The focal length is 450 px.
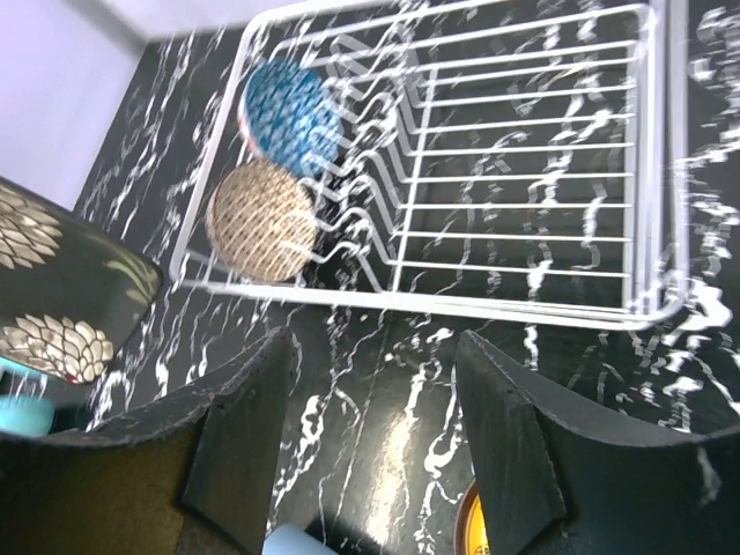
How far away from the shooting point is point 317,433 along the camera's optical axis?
17.13 inches

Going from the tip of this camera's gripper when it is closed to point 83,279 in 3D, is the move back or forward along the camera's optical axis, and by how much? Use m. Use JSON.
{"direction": "forward", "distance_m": 0.167}

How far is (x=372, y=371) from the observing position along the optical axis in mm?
432

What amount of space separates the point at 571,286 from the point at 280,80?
34.5 cm

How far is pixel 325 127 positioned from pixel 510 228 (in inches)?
9.35

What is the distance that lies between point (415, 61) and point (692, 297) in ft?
1.263

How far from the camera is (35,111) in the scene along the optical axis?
0.673 meters

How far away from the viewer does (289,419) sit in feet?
1.480

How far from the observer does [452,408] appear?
1.287ft

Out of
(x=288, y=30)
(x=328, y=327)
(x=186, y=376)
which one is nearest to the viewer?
(x=328, y=327)

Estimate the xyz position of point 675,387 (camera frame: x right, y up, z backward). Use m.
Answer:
(0.224, -0.078, -0.332)

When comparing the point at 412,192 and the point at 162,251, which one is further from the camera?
the point at 162,251

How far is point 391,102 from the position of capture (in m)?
0.528

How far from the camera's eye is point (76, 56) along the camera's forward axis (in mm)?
712

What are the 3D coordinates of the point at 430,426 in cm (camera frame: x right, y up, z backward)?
(4.9, -12.5, -39.5)

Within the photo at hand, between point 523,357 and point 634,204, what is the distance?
16.3cm

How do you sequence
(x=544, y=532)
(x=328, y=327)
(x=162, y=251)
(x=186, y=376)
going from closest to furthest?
(x=544, y=532) → (x=328, y=327) → (x=186, y=376) → (x=162, y=251)

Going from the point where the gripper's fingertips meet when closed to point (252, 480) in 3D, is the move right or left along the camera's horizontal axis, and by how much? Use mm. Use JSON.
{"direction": "left", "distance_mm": 27}

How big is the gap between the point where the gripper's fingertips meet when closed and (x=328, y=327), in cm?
32.1

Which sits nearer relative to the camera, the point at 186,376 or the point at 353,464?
the point at 353,464

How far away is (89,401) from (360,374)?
0.381 metres

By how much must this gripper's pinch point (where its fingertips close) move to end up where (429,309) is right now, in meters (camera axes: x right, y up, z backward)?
(0.053, -0.006, -0.277)

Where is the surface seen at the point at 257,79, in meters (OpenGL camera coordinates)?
(-0.114, 0.197, -0.436)

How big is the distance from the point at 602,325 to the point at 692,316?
0.205 ft

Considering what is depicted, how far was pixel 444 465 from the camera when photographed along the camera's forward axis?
381 millimetres

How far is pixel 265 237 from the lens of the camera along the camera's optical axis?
0.438 m

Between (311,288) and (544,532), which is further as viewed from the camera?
(311,288)
